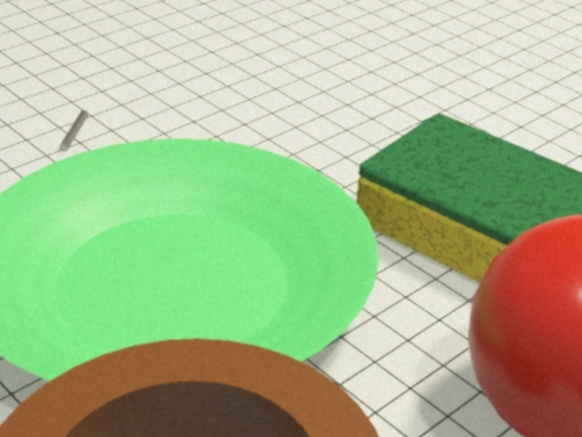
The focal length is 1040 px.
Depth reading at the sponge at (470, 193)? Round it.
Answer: The camera is 43cm from the sponge at (470, 193).
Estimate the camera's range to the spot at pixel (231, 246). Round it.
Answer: Roughly 44cm from the viewpoint.
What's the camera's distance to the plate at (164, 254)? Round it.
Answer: The depth is 44cm.
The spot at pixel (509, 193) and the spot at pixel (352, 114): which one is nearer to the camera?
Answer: the spot at pixel (509, 193)
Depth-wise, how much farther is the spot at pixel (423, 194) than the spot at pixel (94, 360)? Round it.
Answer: That's about 11cm.
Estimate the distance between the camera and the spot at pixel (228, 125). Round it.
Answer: Estimated at 53cm.
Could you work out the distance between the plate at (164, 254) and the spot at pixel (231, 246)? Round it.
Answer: Estimated: 3cm.
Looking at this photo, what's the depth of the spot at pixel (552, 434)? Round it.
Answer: Close to 33cm.
